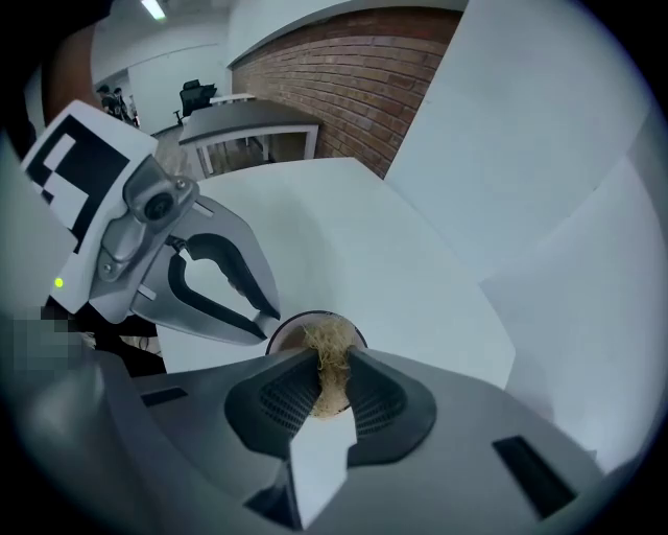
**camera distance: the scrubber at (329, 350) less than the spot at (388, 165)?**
yes

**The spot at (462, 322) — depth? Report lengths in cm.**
Roughly 26 cm.

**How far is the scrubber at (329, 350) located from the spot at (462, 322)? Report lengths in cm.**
About 32 cm apart.

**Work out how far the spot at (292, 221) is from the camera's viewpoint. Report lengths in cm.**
30 cm, roughly.

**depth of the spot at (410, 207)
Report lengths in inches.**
That's 16 in.

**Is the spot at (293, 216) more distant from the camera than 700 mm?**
no

